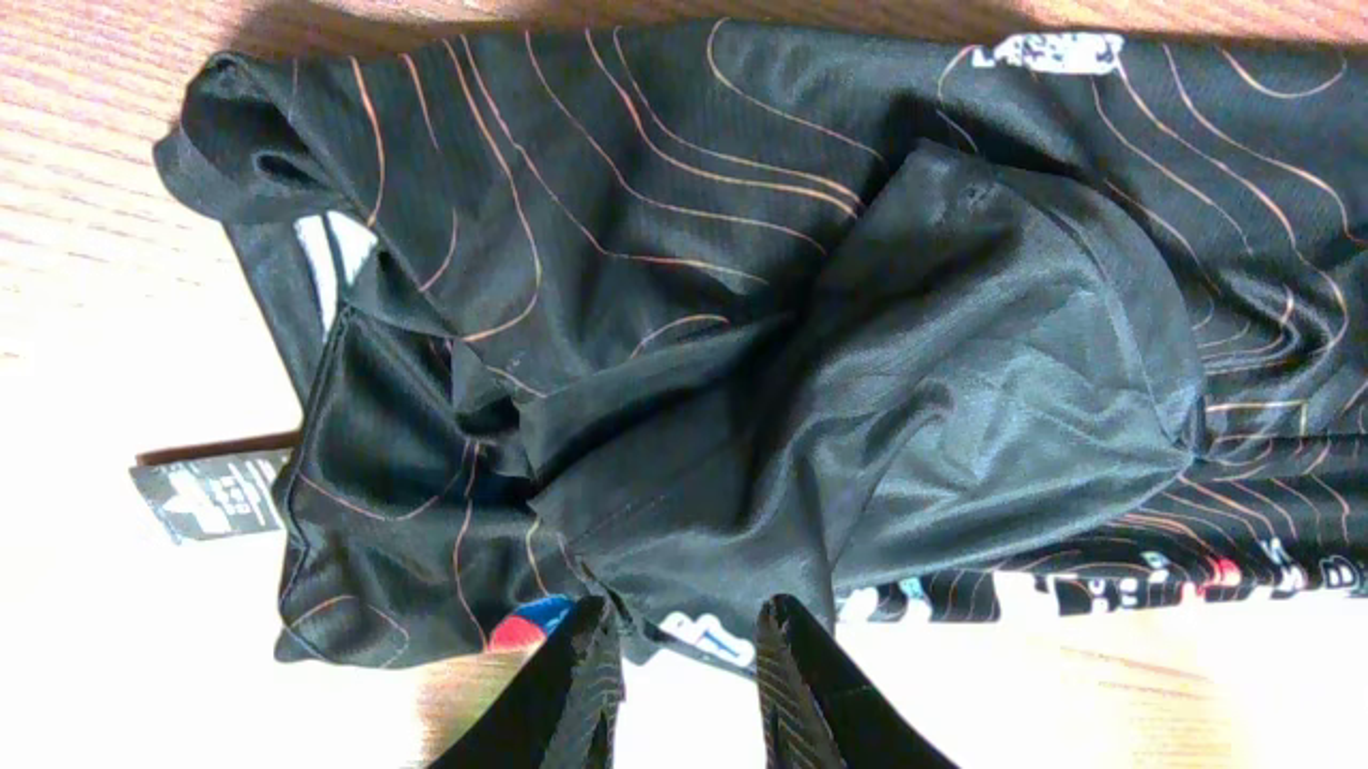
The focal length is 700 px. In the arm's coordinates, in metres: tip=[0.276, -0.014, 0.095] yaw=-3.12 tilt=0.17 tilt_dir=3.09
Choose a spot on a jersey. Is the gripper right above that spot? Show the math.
Jersey: pixel (858, 321)
Spot straight below the gripper: (627, 371)
Offset right in the image ~ 0.055 m
Offset up in the image ~ 0.012 m
Image right, in the arm's axes = (cos(yaw), sin(yaw)) = (cos(-3.12), sin(-3.12)) = (-1.000, -0.022)
Image up, in the arm's axes = (-sin(yaw), cos(yaw)) = (0.022, -1.000)
Move = offset right * image right + offset up * image up = 0.055 * (-1.000, -0.022) + 0.012 * (0.022, -1.000) = (-0.055, -0.013) m
New position = tip + move = (0.276, -0.014) + (-0.055, -0.013) = (0.221, -0.027) m
Length of the move = sqrt((-0.055)**2 + (-0.013)**2) = 0.057 m
Lined up (within 0.02 m)? 0.057 >= 0.02, so no
